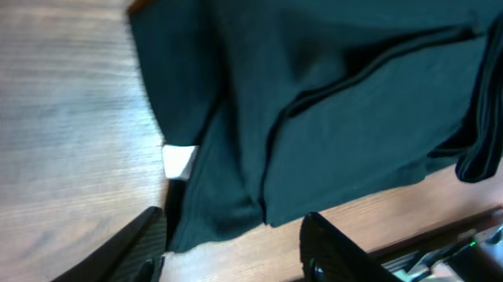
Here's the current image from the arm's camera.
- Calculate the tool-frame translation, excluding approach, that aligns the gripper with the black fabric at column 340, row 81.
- You'd move 2.1 inches to the right and 0.9 inches up.
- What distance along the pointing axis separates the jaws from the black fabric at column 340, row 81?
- Something like 2.8 inches.
